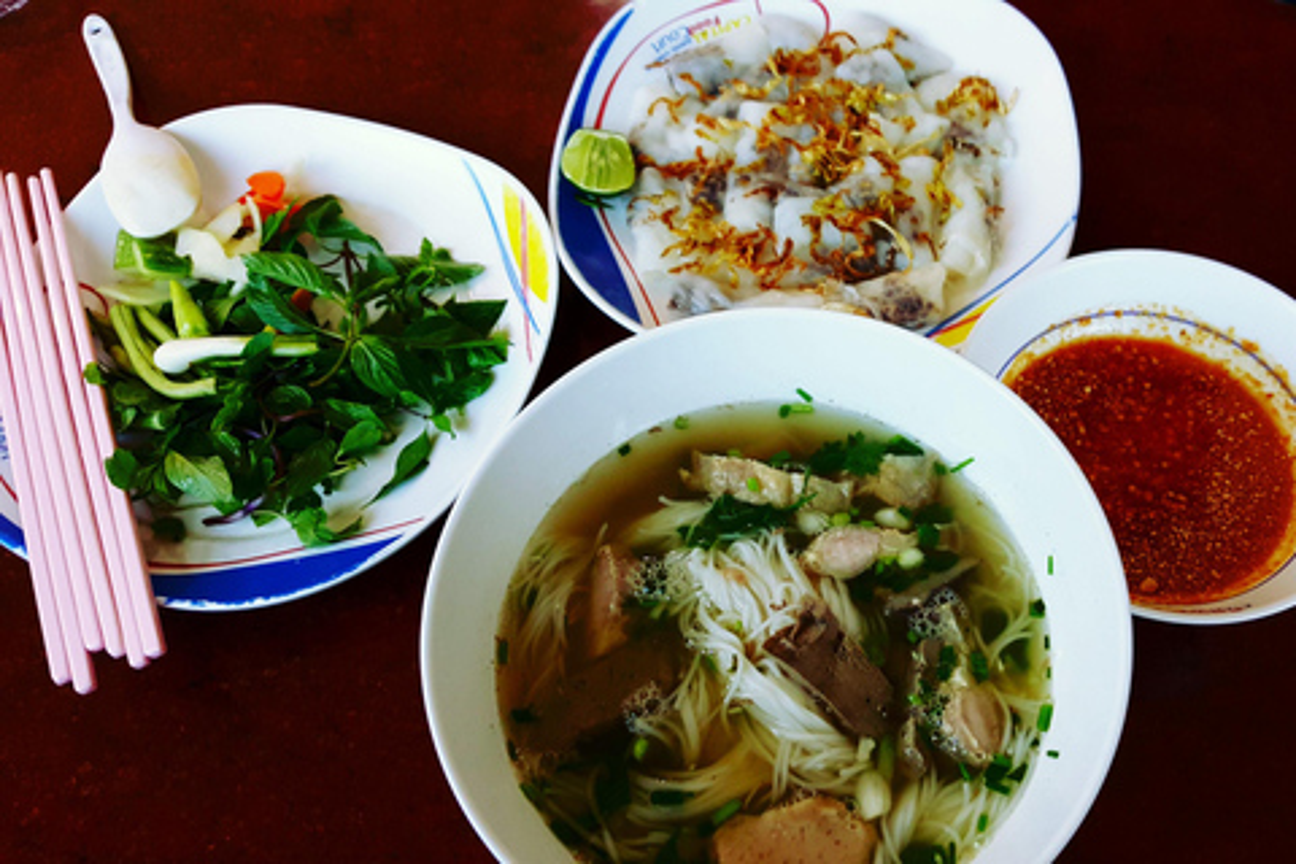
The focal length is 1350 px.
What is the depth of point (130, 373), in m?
0.635
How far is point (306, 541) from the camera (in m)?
0.585
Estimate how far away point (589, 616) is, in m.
0.546
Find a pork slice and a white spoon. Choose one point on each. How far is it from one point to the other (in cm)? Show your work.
Pork slice: at (835, 670), depth ≈ 53.0 cm
White spoon: at (139, 152), depth ≈ 65.5 cm
Difference across the image ≈ 39.5 cm
Depth difference = 65.5 - 53.0 = 12.5 cm
Distance = √(difference across the image² + depth difference²) = √(39.5² + 12.5²) = 41.4 cm
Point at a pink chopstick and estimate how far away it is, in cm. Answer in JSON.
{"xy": [101, 438], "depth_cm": 59.8}
